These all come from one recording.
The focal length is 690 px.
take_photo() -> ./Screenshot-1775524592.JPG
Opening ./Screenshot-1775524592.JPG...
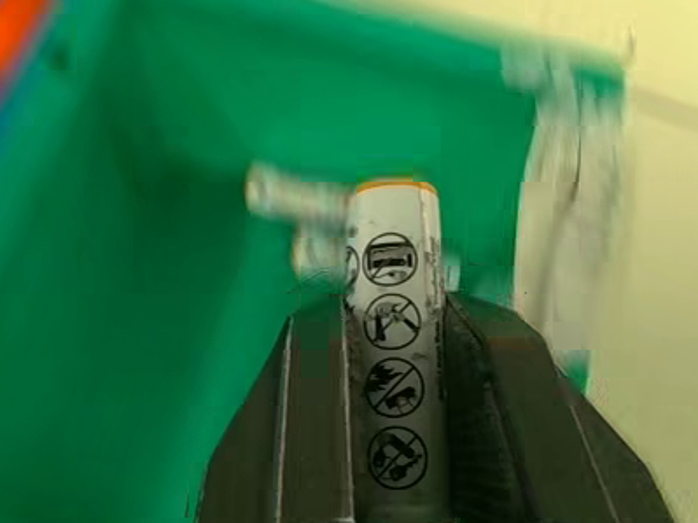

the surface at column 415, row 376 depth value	85 millimeters
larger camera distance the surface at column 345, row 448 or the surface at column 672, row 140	the surface at column 672, row 140
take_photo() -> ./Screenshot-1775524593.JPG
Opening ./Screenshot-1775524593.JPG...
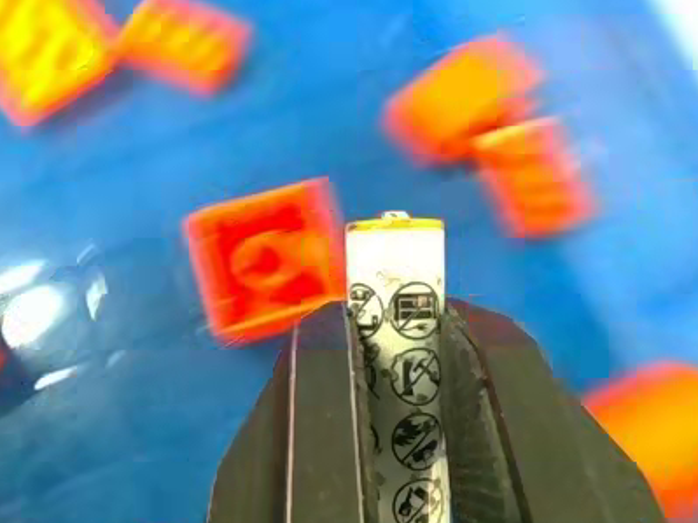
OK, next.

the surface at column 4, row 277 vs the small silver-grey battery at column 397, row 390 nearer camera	the small silver-grey battery at column 397, row 390
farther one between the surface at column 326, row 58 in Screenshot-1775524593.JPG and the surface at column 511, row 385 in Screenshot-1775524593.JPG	the surface at column 326, row 58 in Screenshot-1775524593.JPG
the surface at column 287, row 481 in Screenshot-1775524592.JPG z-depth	60 millimeters
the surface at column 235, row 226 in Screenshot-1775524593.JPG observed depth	171 millimeters
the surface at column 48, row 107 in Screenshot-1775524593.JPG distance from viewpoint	190 millimeters
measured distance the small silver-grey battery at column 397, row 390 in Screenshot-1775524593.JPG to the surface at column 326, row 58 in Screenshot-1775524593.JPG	135 millimeters
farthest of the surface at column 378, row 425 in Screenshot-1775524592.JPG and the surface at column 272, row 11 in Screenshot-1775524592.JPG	the surface at column 272, row 11 in Screenshot-1775524592.JPG
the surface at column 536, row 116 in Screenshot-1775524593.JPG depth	194 millimeters
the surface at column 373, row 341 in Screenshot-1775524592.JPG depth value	88 millimeters
